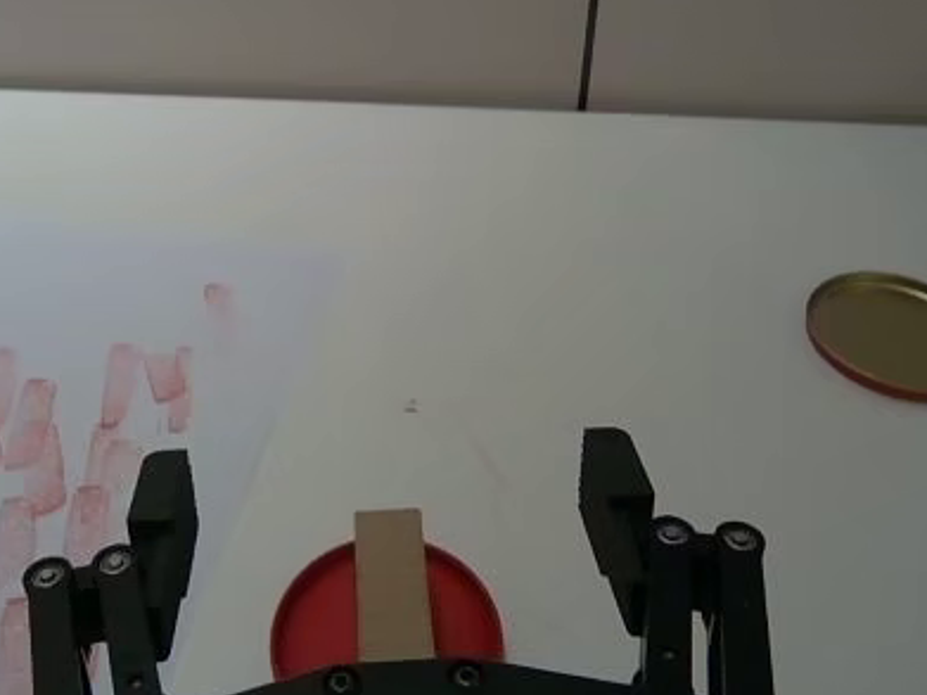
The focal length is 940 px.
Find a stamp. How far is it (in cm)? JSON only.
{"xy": [390, 579], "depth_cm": 23.9}
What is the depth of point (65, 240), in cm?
41.0
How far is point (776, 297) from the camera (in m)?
0.370
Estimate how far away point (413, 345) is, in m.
0.359
